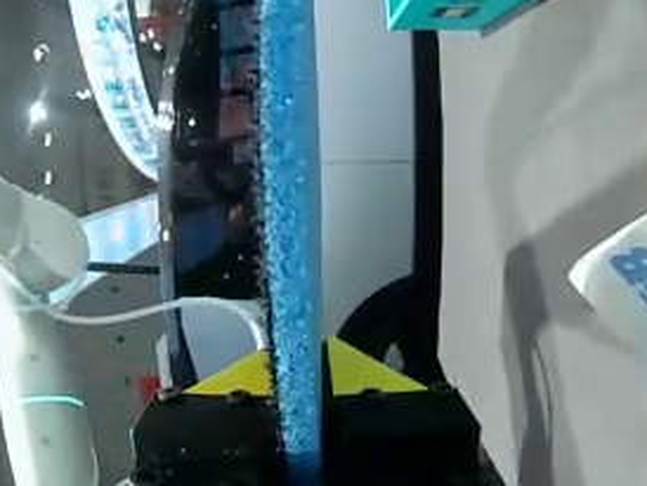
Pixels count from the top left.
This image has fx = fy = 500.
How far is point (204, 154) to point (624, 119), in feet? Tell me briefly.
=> 8.7 feet
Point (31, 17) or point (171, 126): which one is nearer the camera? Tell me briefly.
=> That's point (171, 126).
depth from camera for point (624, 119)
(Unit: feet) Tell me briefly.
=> Looks like 1.1 feet.
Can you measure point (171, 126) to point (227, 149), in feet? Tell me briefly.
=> I'd say 1.2 feet.
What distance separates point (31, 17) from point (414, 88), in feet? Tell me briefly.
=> Straight line: 18.8 feet.
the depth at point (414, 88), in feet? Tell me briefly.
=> I'd say 8.4 feet.
